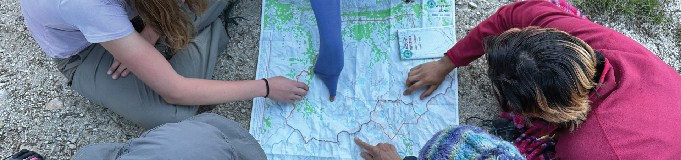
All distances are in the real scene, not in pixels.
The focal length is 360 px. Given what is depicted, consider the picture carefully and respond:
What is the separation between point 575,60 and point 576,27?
217 mm

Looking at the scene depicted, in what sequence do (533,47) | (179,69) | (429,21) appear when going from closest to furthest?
(533,47)
(179,69)
(429,21)

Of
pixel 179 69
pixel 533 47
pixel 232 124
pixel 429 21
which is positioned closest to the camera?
pixel 533 47

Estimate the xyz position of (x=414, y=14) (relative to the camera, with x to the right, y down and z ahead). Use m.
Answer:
(0.31, -0.28, 1.51)

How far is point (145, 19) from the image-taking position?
0.99 meters

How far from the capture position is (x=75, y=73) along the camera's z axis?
3.99ft

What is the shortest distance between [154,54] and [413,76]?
87 cm

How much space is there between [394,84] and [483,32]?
42 centimetres

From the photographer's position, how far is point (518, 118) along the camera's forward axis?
1174mm

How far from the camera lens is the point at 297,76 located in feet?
4.75

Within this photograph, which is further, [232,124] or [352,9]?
[352,9]

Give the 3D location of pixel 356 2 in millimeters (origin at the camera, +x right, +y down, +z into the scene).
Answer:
(70, -329, 1522)

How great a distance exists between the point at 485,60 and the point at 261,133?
0.94 m

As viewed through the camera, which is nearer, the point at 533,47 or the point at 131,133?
the point at 533,47

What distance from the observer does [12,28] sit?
154cm

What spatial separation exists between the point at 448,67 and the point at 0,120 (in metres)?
1.75

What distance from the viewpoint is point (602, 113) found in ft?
2.72

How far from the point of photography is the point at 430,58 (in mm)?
1425

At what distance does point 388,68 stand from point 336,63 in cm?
27

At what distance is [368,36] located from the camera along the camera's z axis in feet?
4.87

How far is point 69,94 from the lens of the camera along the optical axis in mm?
1458

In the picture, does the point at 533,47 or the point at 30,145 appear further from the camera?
the point at 30,145

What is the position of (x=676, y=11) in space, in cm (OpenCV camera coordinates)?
(144, -29, 153)
